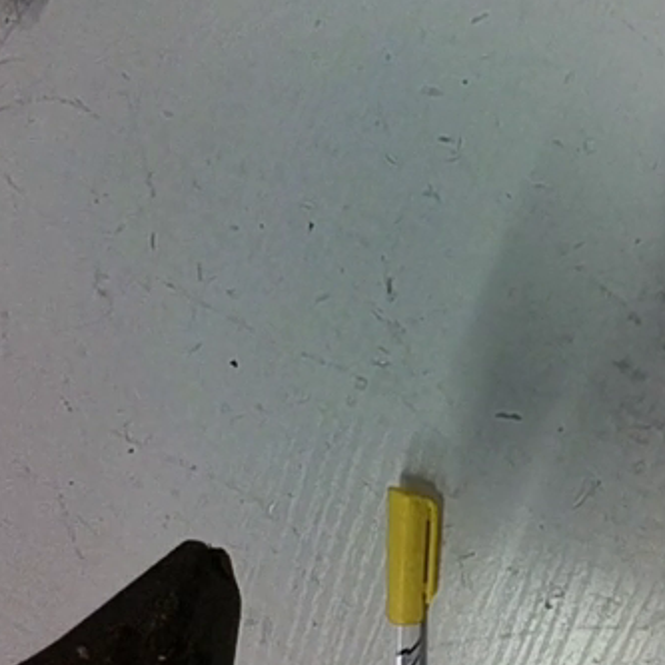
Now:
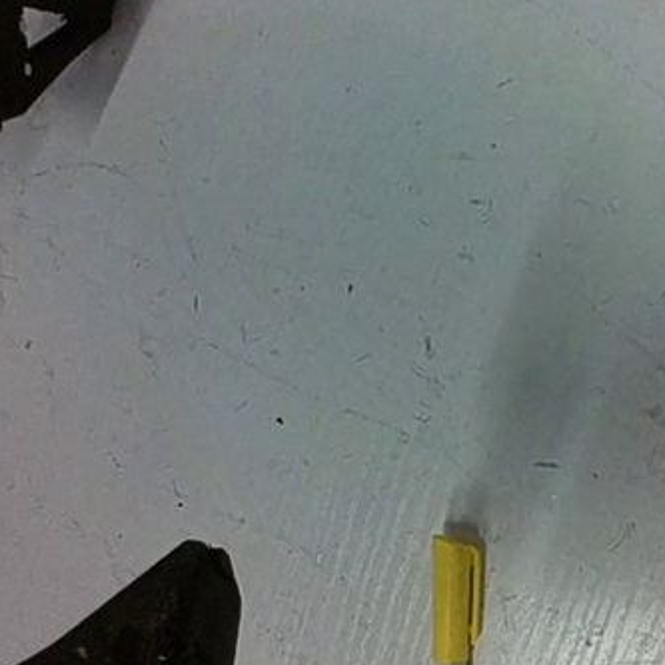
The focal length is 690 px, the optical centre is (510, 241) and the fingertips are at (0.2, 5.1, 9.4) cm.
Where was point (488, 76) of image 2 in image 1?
[462, 11]
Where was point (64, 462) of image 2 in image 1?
[17, 406]
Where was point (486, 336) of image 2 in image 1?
[450, 279]
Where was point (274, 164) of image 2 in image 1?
[237, 97]
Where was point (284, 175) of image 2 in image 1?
[247, 107]
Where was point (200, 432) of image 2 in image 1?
[153, 375]
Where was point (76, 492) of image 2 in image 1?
[28, 437]
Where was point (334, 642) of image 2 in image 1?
[285, 597]
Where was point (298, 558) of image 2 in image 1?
[250, 508]
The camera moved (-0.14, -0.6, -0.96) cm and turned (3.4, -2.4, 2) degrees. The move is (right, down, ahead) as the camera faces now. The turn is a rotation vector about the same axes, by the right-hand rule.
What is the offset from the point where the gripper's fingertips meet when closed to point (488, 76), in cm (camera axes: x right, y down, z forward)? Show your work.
Same point in image 1: (462, 11)
Lens distortion: too large to triangulate
Depth by eye ≈ 24.1 cm
Right of the camera = (x - centre x) × depth / focal length = (488 - 510) × 24.1 / 690 = -0.8 cm
Down from the camera = (y - centre y) × depth / focal length = (76 - 241) × 24.1 / 690 = -5.8 cm
Offset = (right, down, depth) - fingertips = (-0.8, -5.8, 24.1) - (0.2, 5.1, 9.4) = (-1.0, -10.9, 14.7) cm
Would the fingertips close on that exact spot? no
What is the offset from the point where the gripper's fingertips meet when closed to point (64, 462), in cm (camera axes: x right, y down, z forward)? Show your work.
Same point in image 1: (17, 406)
Lens distortion: too large to triangulate
Depth by eye ≈ 25.4 cm
Right of the camera ≈ -20.0 cm
Down from the camera ≈ 9.9 cm
Offset = (right, down, depth) - fingertips = (-20.0, 9.9, 25.4) - (0.2, 5.1, 9.4) = (-20.2, 4.8, 16.0) cm
Would the fingertips close on that exact spot? no
